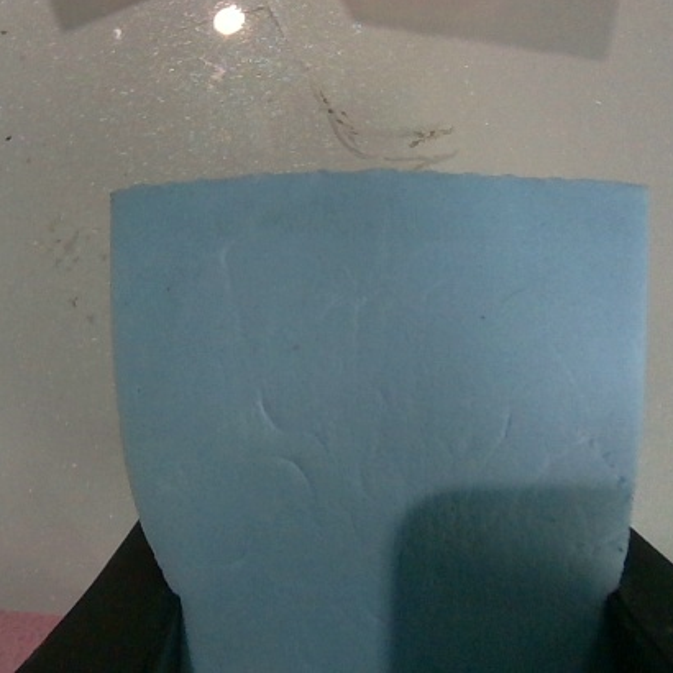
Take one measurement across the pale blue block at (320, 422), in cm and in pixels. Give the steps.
Real size ≈ 5.4 cm
Endpoints: (120, 422), (640, 422)
Size in the image = 640 - 120 = 520 px
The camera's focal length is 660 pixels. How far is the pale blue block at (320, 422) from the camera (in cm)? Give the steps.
Distance from the camera = focal length × real size / size in the image = 660 × 5.4 / 520 = 6.9 cm
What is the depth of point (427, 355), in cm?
6.5
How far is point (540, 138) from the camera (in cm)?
15.3
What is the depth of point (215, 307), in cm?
6.7
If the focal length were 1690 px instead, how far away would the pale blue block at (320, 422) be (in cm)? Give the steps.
Distance from the camera = focal length × real size / size in the image = 1690 × 5.4 / 520 = 17.6 cm
